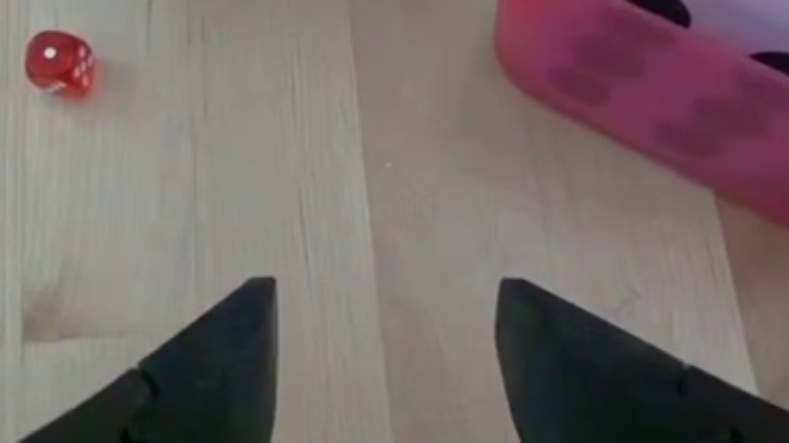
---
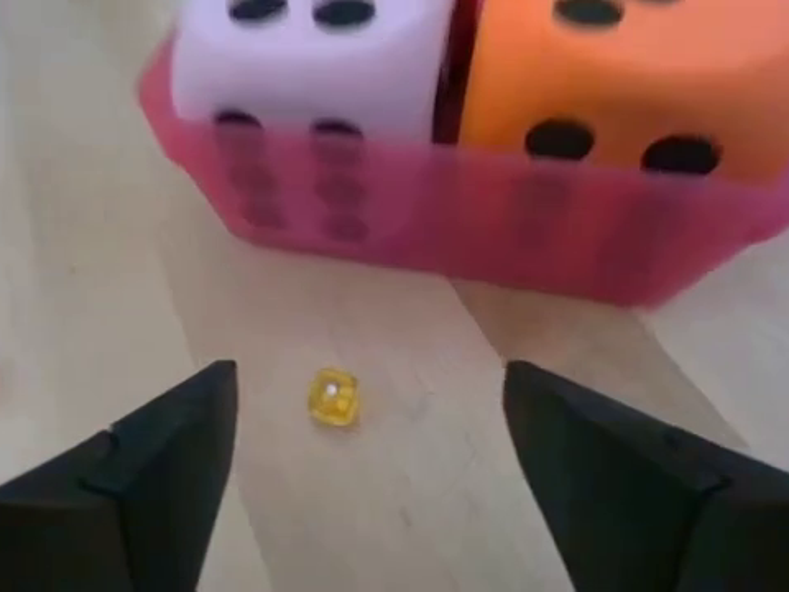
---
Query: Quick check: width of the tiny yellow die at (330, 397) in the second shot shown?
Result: Approximately 0.6 inches.
